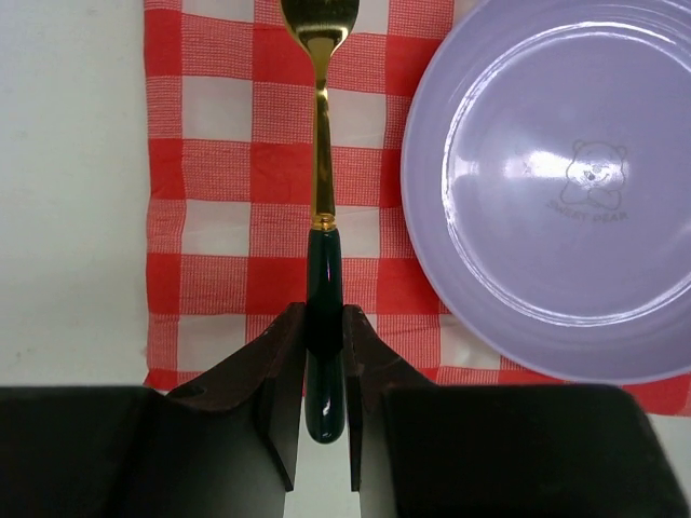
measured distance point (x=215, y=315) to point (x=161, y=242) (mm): 43
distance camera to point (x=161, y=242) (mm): 198
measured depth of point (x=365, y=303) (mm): 212
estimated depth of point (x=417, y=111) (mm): 190
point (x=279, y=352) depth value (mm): 97
